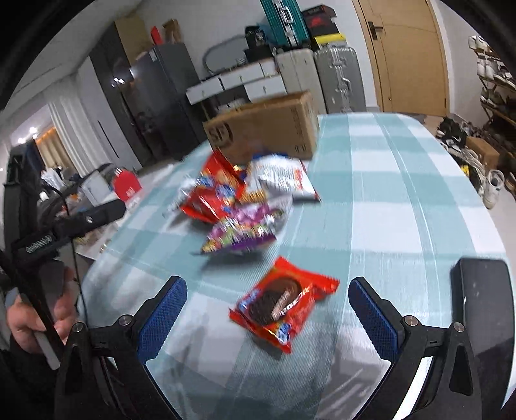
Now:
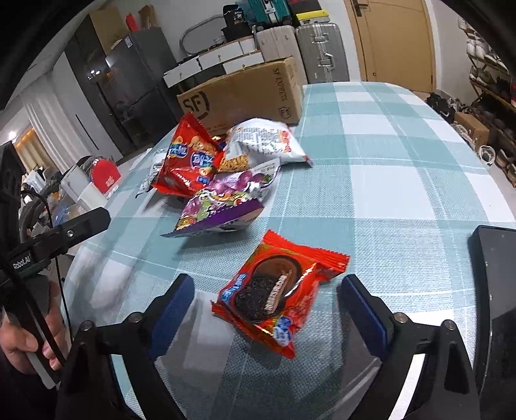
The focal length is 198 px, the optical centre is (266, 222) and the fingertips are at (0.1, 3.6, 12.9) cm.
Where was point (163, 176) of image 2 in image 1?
[192, 202]
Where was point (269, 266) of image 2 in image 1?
[276, 284]
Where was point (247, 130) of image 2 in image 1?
[266, 166]
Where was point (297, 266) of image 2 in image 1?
[298, 285]
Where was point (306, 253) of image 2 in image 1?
[307, 276]
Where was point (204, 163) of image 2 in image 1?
[228, 195]
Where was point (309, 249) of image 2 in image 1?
[310, 273]
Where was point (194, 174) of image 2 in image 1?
[219, 203]
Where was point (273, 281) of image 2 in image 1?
[278, 296]
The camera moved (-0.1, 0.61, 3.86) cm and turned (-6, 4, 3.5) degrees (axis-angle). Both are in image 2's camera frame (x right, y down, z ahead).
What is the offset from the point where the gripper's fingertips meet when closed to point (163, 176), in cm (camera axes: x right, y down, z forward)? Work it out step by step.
Same point in image 1: (192, 202)
Lens distortion: too large to triangulate
Depth ≈ 19.7 cm
Right of the camera ≈ -11.6 cm
Down from the camera ≈ -5.2 cm
From the fingertips = (right, down, depth) − fingertips = (-11.6, -5.2, 19.7) − (0.1, 3.6, 12.9) = (-11.7, -8.8, 6.8) cm
Between the fingers? no
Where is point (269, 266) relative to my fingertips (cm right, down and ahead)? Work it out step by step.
Same point in image 1: (276, 284)
Lens distortion: small
With the camera's turn undone = (276, 284) rotated by (6, -4, -3.5) degrees = (265, 262)
Disparity in x = 265 − 269 = -4 px, too small to triangulate
Depth ≈ 11.7 cm
Right of the camera = (x − centre x) × depth ÷ focal length = (269 − 266) × 11.7 ÷ 198 = 0.2 cm
Down from the camera = (y − centre y) × depth ÷ focal length = (266 − 222) × 11.7 ÷ 198 = 2.6 cm
From the fingertips = (right, down, depth) − fingertips = (0.2, 2.6, 11.7) − (0.1, 3.6, 12.9) = (0.1, -1.0, -1.2) cm
Between the fingers? maybe
